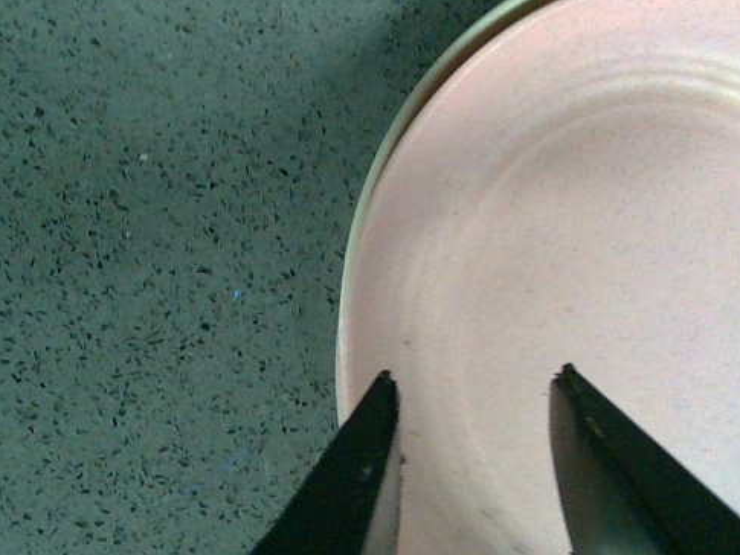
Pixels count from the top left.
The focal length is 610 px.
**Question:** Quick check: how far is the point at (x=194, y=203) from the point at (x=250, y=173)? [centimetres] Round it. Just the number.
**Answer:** 2

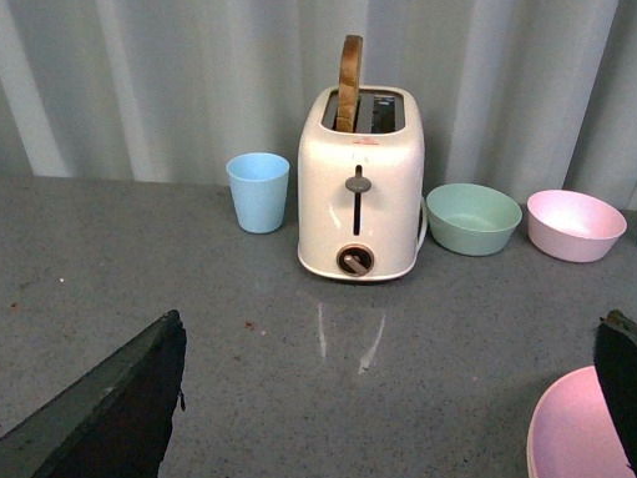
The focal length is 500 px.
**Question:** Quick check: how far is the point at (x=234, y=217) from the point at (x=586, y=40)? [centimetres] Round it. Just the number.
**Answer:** 49

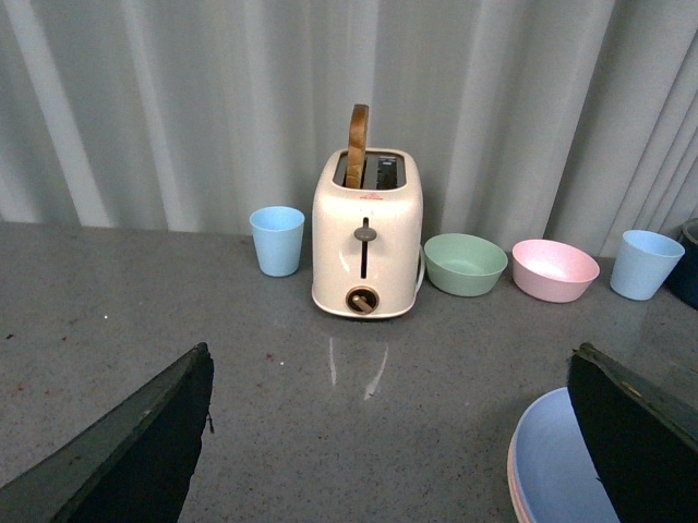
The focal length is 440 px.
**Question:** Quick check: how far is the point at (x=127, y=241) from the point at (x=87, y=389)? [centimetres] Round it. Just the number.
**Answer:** 34

